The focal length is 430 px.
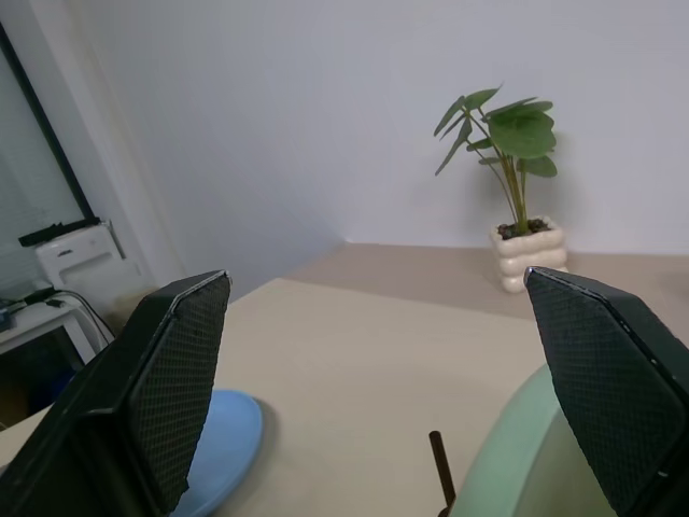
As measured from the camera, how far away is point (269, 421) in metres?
0.47

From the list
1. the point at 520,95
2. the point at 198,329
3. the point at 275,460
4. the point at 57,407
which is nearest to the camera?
the point at 57,407

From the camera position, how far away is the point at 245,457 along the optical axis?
0.41 m

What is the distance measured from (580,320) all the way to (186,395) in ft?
0.24

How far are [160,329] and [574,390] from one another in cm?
7.8

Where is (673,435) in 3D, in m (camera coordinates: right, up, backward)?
(0.048, -0.026, -0.060)

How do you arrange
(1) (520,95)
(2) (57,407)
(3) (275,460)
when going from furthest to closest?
(1) (520,95)
(3) (275,460)
(2) (57,407)

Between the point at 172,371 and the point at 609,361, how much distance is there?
73mm

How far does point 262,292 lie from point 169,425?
799 mm

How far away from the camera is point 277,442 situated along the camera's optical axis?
43.7 cm

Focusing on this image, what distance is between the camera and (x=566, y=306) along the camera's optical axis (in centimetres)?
8.5

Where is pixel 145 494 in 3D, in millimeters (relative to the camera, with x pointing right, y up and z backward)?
(-29, -35, -62)

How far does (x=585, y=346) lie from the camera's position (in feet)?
0.26

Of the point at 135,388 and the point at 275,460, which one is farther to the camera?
the point at 275,460

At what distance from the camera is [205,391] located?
82 millimetres

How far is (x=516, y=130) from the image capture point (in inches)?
21.13

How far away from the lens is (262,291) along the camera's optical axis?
86.0 centimetres

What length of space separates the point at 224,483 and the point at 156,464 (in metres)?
0.39

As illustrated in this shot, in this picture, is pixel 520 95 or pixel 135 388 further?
pixel 520 95

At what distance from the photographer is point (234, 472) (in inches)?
15.28

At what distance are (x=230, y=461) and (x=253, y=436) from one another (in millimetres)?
31

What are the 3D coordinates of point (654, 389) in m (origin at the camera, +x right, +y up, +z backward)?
(0.046, -0.019, -0.061)
